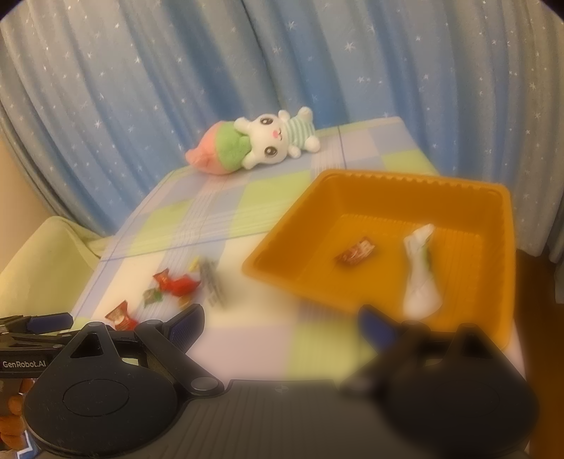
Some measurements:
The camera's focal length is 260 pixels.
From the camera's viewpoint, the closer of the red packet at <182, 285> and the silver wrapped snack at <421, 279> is the silver wrapped snack.
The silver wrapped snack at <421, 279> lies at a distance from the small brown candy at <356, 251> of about 3.7 inches.
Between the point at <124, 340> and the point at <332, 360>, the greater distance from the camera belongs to the point at <332, 360>.
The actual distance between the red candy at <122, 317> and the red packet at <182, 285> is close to 4.9 inches.
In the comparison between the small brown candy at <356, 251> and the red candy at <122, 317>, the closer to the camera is the small brown candy.
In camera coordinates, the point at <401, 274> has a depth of 11.4 inches.
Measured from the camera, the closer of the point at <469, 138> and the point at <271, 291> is the point at <271, 291>.
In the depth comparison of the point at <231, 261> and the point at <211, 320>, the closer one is the point at <211, 320>.
